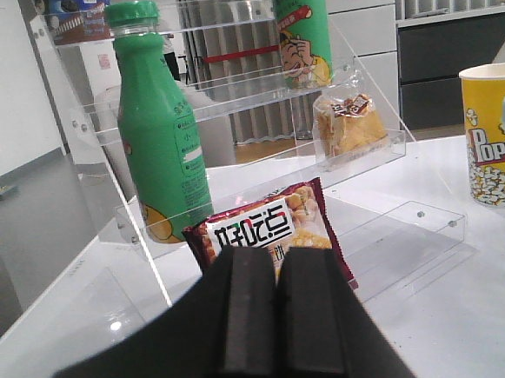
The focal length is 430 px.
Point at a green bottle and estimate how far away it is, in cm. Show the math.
Pixel: (161, 139)
Edge pixels: (118, 130), (192, 110)
Apparent span = sqrt((192 - 118)^2 + (130 - 110)^2) = 77 px
Actual span ≈ 6.4 cm
Depth = focal length * actual span / apparent span = 430 * 6.4 / 77 = 35.7 cm
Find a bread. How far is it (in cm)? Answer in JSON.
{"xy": [349, 123], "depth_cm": 50.2}
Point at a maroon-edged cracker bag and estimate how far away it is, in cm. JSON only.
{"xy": [270, 227], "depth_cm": 37.8}
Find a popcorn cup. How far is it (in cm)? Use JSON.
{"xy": [504, 135], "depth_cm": 53.6}
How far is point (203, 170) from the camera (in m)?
0.394
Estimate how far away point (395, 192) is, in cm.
67.9
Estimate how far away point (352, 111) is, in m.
0.505
